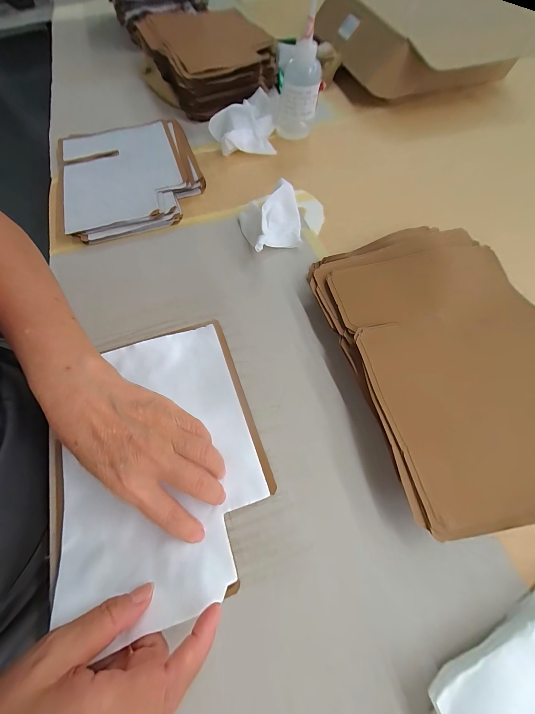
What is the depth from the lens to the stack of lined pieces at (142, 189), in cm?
42.9
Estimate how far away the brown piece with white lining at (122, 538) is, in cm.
24.6
